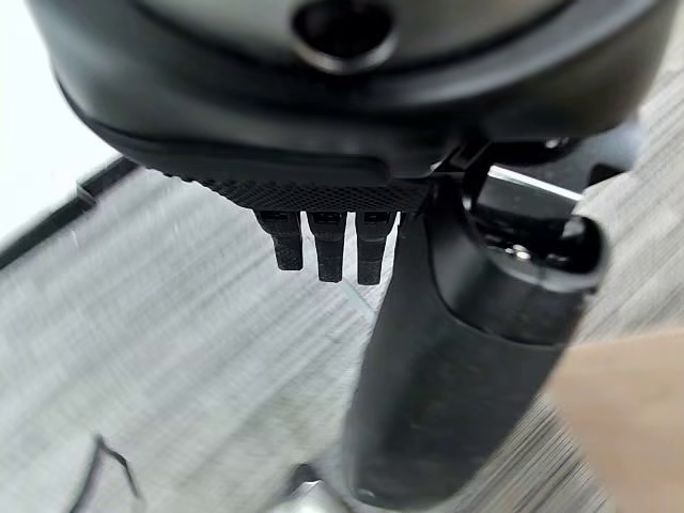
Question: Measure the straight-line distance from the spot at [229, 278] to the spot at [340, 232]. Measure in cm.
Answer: about 39.7 centimeters

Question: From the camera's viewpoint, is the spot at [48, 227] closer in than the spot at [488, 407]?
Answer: no

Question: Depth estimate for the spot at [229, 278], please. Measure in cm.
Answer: about 47.9 centimeters

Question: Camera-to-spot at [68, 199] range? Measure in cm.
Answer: about 50.0 centimeters

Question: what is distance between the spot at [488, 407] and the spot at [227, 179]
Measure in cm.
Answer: about 7.3 centimeters

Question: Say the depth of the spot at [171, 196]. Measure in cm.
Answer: about 50.6 centimeters

